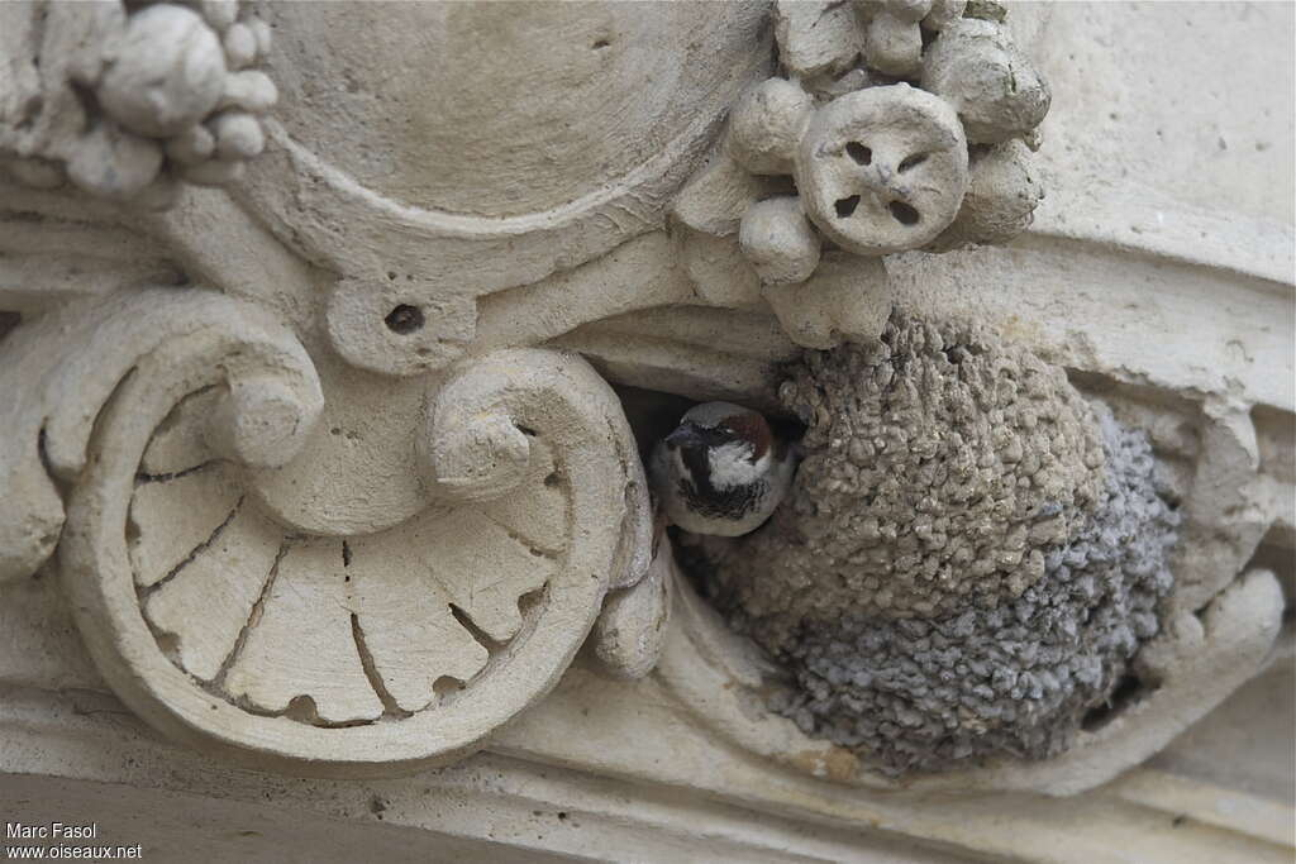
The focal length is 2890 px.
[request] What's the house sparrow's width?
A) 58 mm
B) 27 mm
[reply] A) 58 mm
